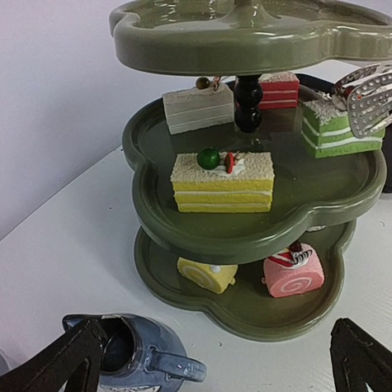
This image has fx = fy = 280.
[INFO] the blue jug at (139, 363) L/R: Left
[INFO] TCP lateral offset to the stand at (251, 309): Right: 3 centimeters
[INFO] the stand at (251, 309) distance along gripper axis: 13 centimeters
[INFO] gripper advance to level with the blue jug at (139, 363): 5 centimeters
